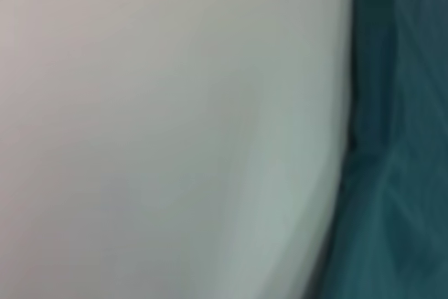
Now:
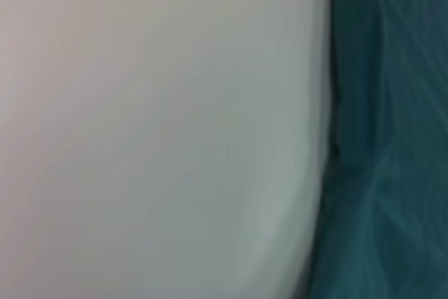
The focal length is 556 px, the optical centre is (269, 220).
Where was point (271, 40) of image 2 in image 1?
[302, 41]
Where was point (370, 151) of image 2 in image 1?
[384, 144]
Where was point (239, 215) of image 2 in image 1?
[271, 189]
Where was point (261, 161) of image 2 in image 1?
[291, 145]
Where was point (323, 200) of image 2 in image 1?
[340, 186]
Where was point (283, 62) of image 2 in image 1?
[312, 61]
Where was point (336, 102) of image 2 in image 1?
[354, 101]
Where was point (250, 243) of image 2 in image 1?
[280, 215]
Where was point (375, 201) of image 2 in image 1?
[385, 190]
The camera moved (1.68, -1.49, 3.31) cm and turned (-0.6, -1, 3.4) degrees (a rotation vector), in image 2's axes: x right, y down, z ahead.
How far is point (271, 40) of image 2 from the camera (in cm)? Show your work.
Match in image 1: (302, 41)
Lens distortion: small
Corrected for the turn = (302, 41) rotated by (0.6, 1, -3.4) degrees = (301, 32)
Disparity in x = 301 - 271 = 30 px
Pixels from centre = 301 - 269 = 32 px
Depth = (focal length · move right - pixels from centre · move ahead) / disparity = (556 · 1.68 - 32 · 3.31) / 30 = (934.08 - 105.92) / 30 = 828.16 / 30 = 27.6 cm
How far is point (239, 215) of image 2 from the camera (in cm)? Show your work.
Match in image 1: (271, 189)
Lens distortion: small
Corrected for the turn = (271, 189) rotated by (0.6, 1, -3.4) degrees = (279, 183)
Disparity in x = 279 - 239 = 40 px
Pixels from centre = 279 - 269 = 10 px
Depth = (focal length · move right - pixels from centre · move ahead) / disparity = (556 · 1.68 - 10 · 3.31) / 40 = (934.08 - 33.1) / 40 = 900.98 / 40 = 22.5 cm
